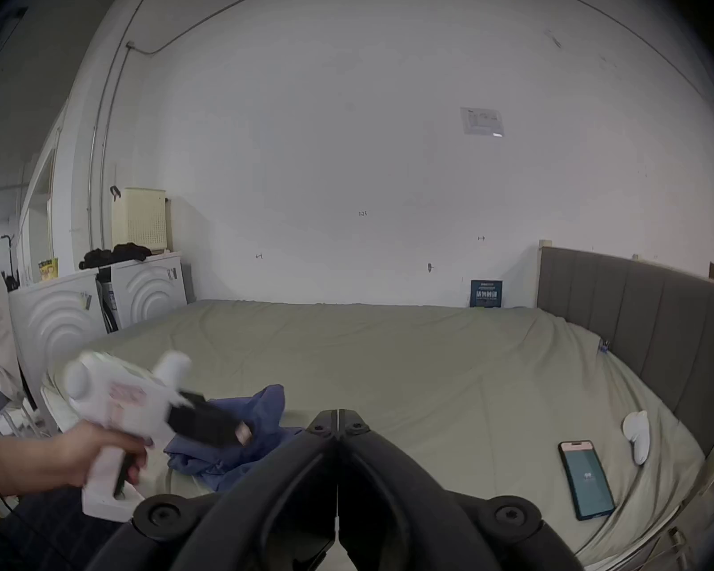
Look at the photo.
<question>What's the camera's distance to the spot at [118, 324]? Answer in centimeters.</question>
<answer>Approx. 95.7 centimeters.</answer>
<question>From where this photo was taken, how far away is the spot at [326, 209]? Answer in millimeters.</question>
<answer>Approx. 1317 millimeters.</answer>
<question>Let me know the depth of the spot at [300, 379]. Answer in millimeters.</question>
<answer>Approx. 565 millimeters.</answer>
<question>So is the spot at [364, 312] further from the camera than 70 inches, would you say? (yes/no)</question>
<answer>No.</answer>
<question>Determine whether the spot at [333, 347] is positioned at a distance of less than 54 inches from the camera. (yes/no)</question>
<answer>Yes.</answer>
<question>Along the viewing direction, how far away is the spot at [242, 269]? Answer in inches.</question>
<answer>Approx. 58.5 inches.</answer>
